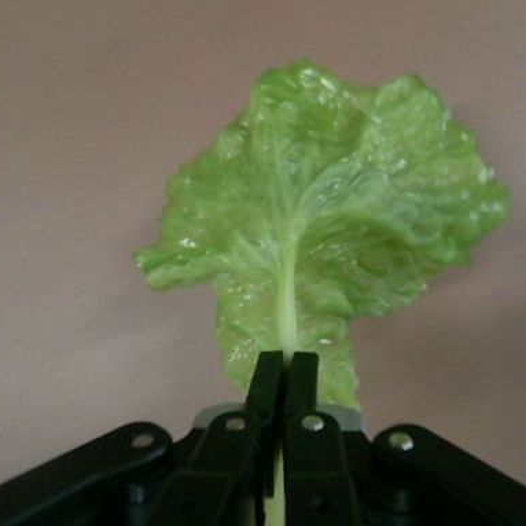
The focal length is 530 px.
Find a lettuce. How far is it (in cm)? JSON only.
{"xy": [335, 197], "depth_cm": 18.9}
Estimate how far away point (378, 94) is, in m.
0.205
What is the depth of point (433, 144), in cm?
20.3
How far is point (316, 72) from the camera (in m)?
0.210
